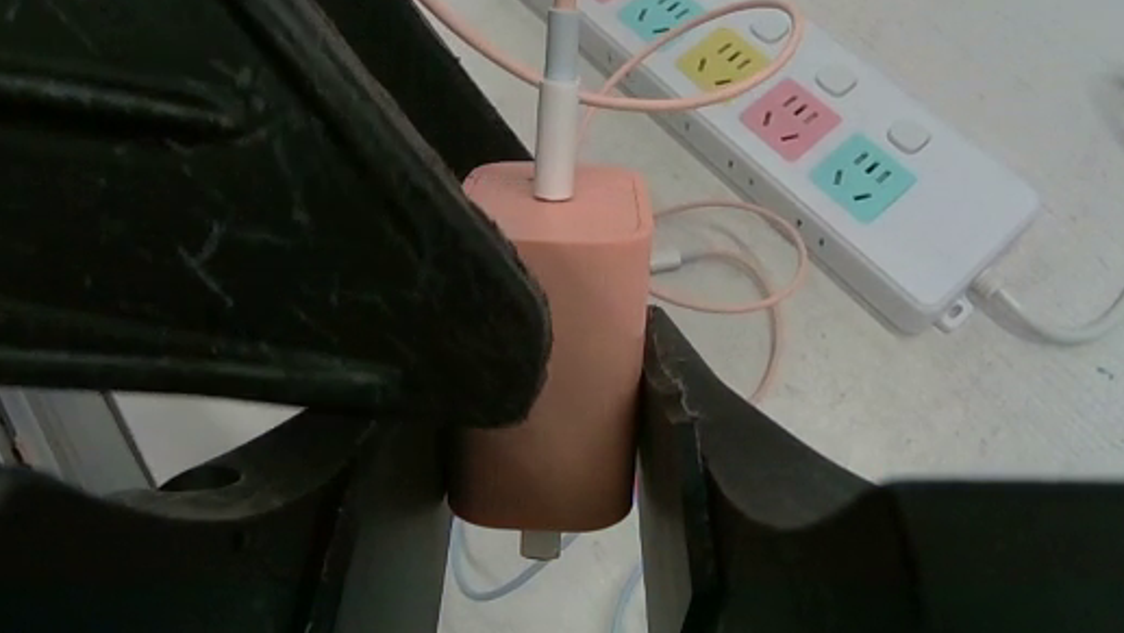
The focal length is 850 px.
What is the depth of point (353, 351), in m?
0.08
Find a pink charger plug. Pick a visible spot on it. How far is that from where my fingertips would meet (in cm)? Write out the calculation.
Where the fingertips would meet: pixel (551, 327), depth ≈ 14.9 cm
Pink charger plug: pixel (555, 470), depth ≈ 11.4 cm
Ahead = object depth − fingertip depth = 11.4 − 14.9 = -3.5 cm
Right of the fingertips ≈ 0.2 cm
Down from the fingertips ≈ 1.5 cm
Total distance = √(ahead² + right² + down²) = √((-3.5)² + 0.2² + 1.5²) = 3.8 cm
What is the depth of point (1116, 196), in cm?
38.5
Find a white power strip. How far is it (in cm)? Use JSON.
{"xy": [903, 209], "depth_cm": 35.8}
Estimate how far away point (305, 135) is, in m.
0.07
